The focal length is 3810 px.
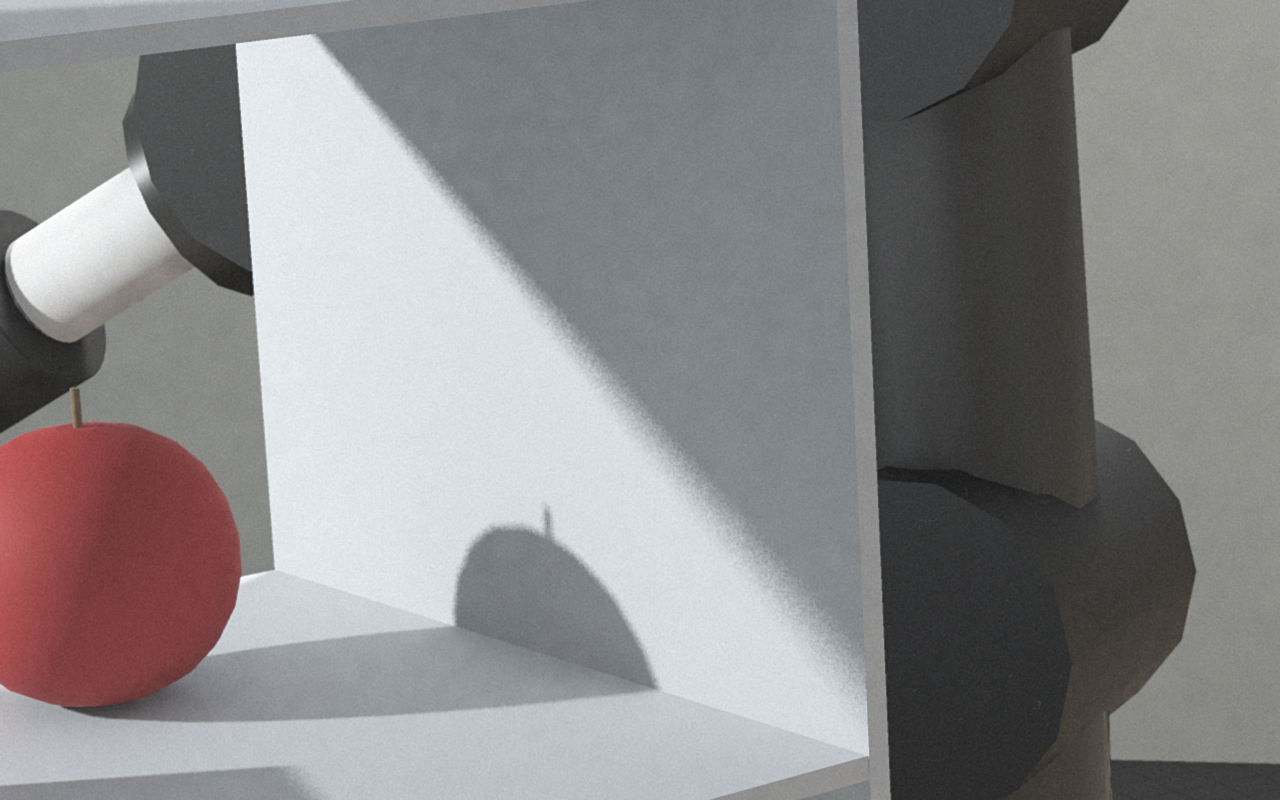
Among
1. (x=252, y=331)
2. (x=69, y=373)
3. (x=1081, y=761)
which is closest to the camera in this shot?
(x=1081, y=761)

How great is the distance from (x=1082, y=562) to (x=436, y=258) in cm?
22.9

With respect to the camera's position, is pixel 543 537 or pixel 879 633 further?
pixel 543 537

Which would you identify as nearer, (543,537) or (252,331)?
(543,537)

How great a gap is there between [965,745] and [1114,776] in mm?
3094

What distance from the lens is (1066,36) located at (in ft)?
3.726

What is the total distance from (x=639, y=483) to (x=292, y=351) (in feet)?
0.548

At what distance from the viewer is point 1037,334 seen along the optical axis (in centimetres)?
113.1

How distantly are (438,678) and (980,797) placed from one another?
20.9cm

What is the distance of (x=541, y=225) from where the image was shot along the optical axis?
3.219 feet

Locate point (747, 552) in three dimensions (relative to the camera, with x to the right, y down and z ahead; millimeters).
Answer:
(26, 37, 932)

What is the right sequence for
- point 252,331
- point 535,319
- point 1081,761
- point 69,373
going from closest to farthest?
1. point 535,319
2. point 1081,761
3. point 69,373
4. point 252,331

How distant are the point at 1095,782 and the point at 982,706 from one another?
66mm

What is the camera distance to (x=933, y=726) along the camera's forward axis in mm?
1131

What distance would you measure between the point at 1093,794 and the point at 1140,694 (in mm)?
3082

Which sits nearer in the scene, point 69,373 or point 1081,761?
point 1081,761

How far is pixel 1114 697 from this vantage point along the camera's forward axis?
116.7 cm

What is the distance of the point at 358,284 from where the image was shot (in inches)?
41.68

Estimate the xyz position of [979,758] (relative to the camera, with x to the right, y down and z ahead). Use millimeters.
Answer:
(100, 106, 1126)

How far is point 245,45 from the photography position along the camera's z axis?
3.568 ft

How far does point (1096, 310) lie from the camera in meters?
4.139

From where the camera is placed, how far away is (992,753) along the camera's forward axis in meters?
1.124

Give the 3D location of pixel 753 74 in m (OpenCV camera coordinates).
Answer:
(0.027, -0.077, 0.900)
